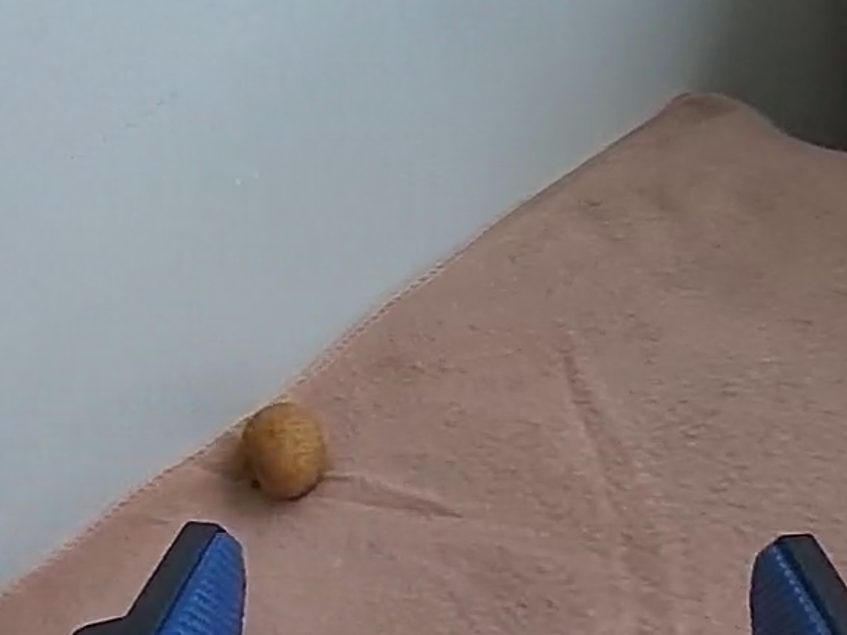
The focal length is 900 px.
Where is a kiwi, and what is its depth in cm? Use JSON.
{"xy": [284, 448], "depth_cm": 27.7}
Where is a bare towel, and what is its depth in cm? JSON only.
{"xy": [704, 559], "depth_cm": 22.3}
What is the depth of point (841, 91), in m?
0.465
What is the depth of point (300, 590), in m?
0.252
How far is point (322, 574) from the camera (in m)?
0.255
